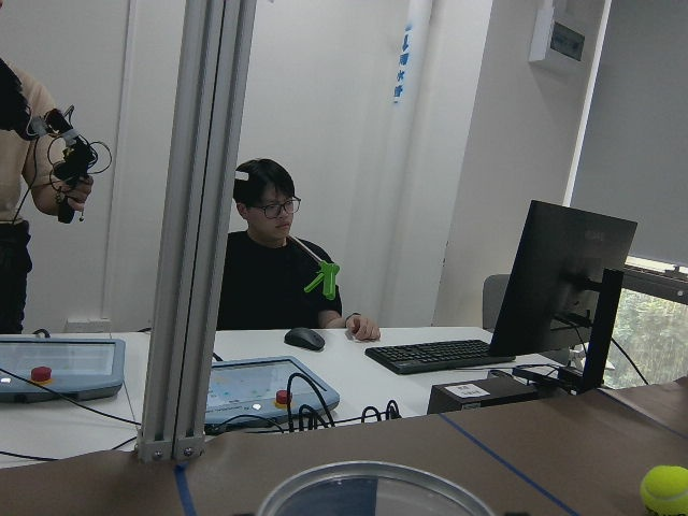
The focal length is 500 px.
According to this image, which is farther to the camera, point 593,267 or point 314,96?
point 314,96

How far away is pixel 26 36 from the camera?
1.97 m

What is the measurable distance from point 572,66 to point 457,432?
2459mm

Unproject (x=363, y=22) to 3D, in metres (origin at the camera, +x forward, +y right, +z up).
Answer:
(2.662, 0.106, 1.271)

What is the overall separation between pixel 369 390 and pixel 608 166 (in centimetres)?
219.5

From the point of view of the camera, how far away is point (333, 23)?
2.58m

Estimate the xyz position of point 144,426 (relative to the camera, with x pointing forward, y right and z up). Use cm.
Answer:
(51.9, -20.8, -17.3)

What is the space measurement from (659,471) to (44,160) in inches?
59.45

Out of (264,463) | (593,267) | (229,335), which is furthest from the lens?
(229,335)

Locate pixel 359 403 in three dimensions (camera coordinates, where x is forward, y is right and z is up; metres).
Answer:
(0.987, 0.031, -0.284)

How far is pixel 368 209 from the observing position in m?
2.80

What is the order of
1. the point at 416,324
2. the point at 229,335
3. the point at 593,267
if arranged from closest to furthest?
the point at 593,267 < the point at 229,335 < the point at 416,324

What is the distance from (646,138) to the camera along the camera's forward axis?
247.8 cm

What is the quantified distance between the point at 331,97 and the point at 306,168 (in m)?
0.40

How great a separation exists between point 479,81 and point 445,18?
432 millimetres

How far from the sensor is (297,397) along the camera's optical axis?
901 mm

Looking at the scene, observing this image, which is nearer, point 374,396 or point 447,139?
point 374,396

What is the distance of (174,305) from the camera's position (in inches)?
19.90

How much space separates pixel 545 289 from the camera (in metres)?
1.02

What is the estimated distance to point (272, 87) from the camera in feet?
8.20

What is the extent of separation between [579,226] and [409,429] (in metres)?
0.62

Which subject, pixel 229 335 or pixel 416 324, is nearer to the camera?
pixel 229 335

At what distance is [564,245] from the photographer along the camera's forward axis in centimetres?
102.6
